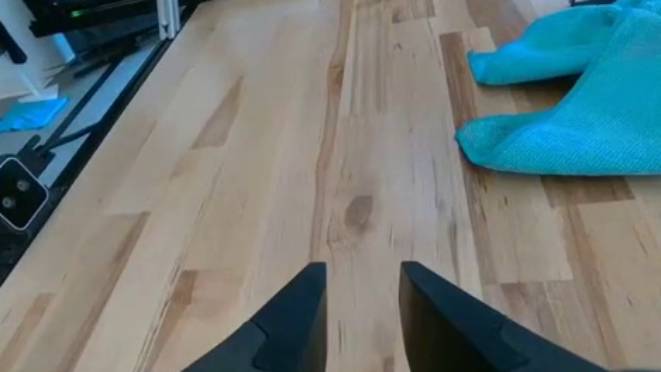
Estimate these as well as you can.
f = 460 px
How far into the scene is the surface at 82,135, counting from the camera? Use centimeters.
43.5 cm

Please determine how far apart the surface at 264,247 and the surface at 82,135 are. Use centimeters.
26.2 cm

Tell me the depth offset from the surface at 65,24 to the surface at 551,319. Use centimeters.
-49.6 cm

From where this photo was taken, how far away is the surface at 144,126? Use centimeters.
43.1 cm

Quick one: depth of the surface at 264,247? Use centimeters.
28.3 cm

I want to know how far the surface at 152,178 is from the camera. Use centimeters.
36.5 cm

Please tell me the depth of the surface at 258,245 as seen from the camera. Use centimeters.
28.5 cm

